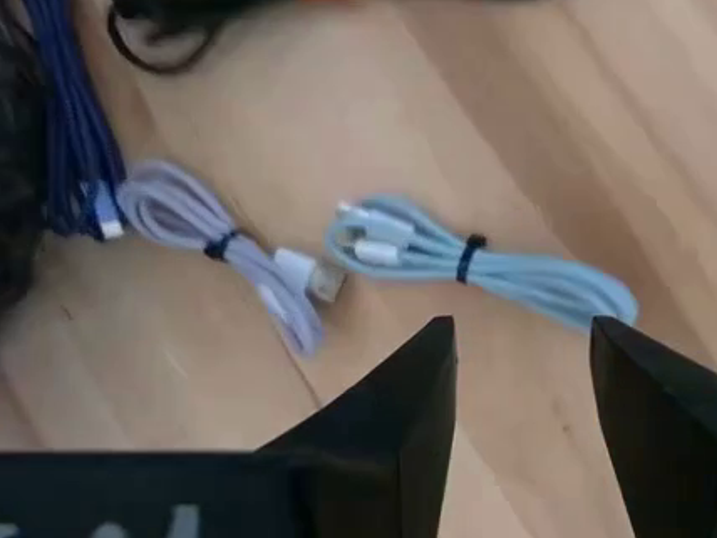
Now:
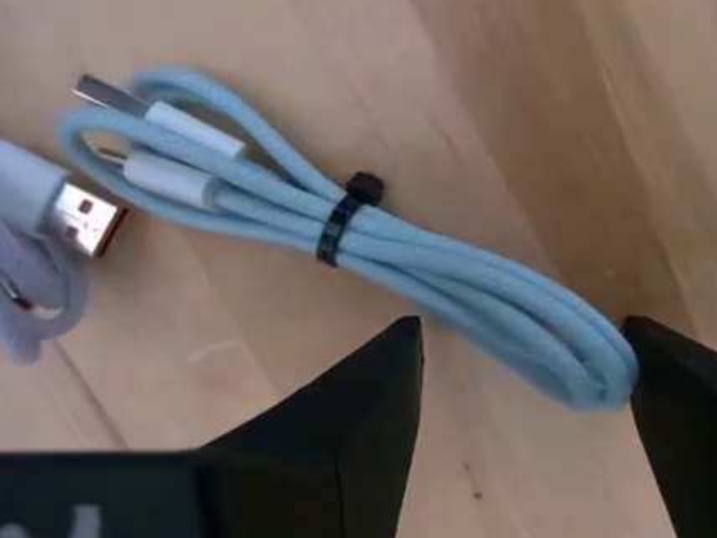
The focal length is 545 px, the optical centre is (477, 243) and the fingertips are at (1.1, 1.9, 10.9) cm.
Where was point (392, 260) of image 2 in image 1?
[497, 272]
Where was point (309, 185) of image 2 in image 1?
[448, 242]
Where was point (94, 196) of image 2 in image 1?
[329, 272]
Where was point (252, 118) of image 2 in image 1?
[416, 212]
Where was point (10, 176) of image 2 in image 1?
[292, 264]
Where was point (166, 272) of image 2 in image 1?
[364, 312]
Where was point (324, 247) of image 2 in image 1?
[459, 274]
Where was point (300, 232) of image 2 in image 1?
[446, 267]
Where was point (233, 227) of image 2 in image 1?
[408, 272]
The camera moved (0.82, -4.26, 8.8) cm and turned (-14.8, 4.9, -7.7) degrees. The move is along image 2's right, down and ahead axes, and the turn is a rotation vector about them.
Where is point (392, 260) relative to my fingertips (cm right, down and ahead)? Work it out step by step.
In image 1: (497, 272)
Lens distortion: small
Without the rotation = (497, 272) rotated by (14.8, -4.9, 7.7) degrees = (456, 129)
Parallax in y = 129 - 260 = -131 px
Pixels from centre = 129 - 243 = -114 px
Depth = (focal length × move down - pixels from centre × move ahead) / parallax = (545 × (-4.26) - (-114) × 8.8) / (-131) = (-2321.7 - (-1003.2)) / (-131) = -1318.5 / (-131) = 10.1 cm
Right of the camera = (x - centre x) × depth / focal length = (392 - 477) × 10.1 / 545 = -1.6 cm
Down from the camera = (y - centre y) × depth / focal length = (260 - 243) × 10.1 / 545 = 0.3 cm
From the fingertips = (right, down, depth) - fingertips = (-1.6, 0.3, 10.1) - (1.1, 1.9, 10.9) = (-2.7, -1.6, -0.8) cm
Is that point where the fingertips would close? maybe
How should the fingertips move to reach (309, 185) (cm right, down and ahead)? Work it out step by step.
In image 1: (448, 242)
Lens distortion: small
Without the rotation = (448, 242) rotated by (14.8, -4.9, 7.7) degrees = (409, 90)
Parallax in x = 409 - 309 = 100 px
Pixels from centre = 409 - 477 = -68 px
Depth = (focal length × move right - pixels from centre × move ahead) / parallax = (545 × 0.82 - (-68) × 8.8) / 100 = (446.9 - (-598.4)) / 100 = 1045.3 / 100 = 10.5 cm
Right of the camera = (x - centre x) × depth / focal length = (309 - 477) × 10.5 / 545 = -3.2 cm
Down from the camera = (y - centre y) × depth / focal length = (185 - 243) × 10.5 / 545 = -1.1 cm
From the fingertips = (right, down, depth) - fingertips = (-3.2, -1.1, 10.5) - (1.1, 1.9, 10.9) = (-4.3, -3.0, -0.4) cm
Is that point where the fingertips would close? no
